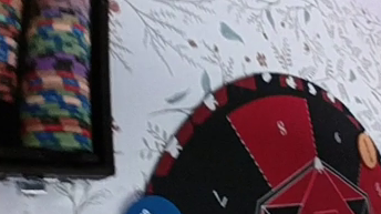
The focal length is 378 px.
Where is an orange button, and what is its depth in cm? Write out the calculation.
Position in the image: (368, 150)
Endpoints: (361, 133), (373, 168)
Apparent size = sqrt((373 - 361)^2 + (168 - 133)^2) = 37 px
Physical size: about 5.0 cm
Depth = focal length * physical size / apparent size = 378 * 5.0 / 37 = 51.1 cm
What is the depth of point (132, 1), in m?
0.287
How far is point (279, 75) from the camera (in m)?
0.399
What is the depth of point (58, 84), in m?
0.176
